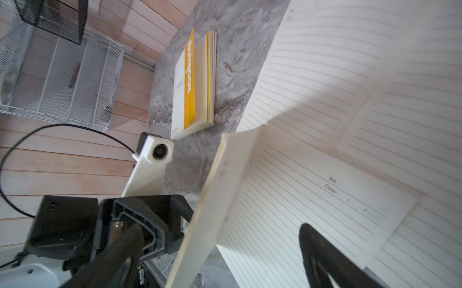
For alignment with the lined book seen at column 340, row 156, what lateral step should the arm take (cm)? It comes to 11.7 centimeters right.
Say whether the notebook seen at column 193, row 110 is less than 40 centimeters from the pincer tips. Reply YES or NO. YES
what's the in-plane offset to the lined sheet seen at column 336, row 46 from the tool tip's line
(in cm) 12.5 centimeters right and 9.7 centimeters up to line up with the lined sheet seen at column 336, row 46.
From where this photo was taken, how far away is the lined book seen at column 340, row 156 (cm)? About 16.0 centimeters from the camera.
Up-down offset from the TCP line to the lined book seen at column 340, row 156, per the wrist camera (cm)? About 0.4 centimeters up.
